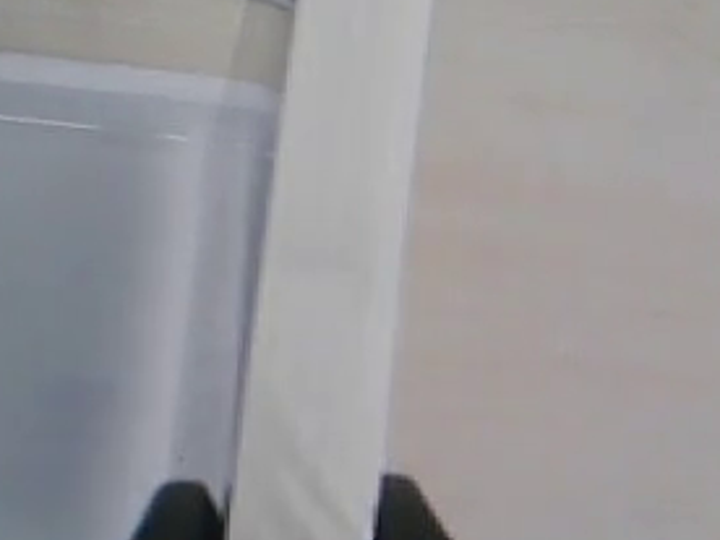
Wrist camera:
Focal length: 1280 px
[request] If I'm looking through this camera, how far away is the surface at (97, 379)? A rough figure will do. Reply in plain English.
[reply] The camera is separated from the surface at (97, 379) by 12in.
[request] From this vantage point, how far off is the surface at (494, 87)? A rough figure will do. Reply in plain English.
[reply] From the viewpoint of this photo, the surface at (494, 87) is 13in away.
[request] How far away from the viewer does the surface at (76, 110) sit? A rough figure will do. Reply in plain English.
[reply] Looking through the camera, the surface at (76, 110) is about 13in away.
[request] I want to know how far the surface at (674, 290) is from the camera. A rough figure will do. Reply in plain English.
[reply] The surface at (674, 290) appears at a camera distance of 13in.
[request] I'd like the distance from the camera to the surface at (142, 136). A rough figure will do. Reply in plain English.
[reply] Measured from the camera, the surface at (142, 136) is 13in away.
[request] Say the depth of the surface at (100, 363). A rough figure will do. Reply in plain English.
[reply] The distance from the camera to the surface at (100, 363) comes out to 12in.
[request] How far is the surface at (559, 431) from where the picture was taken? A rough figure will do. Reply in plain English.
[reply] The camera depth at the surface at (559, 431) is 13in.
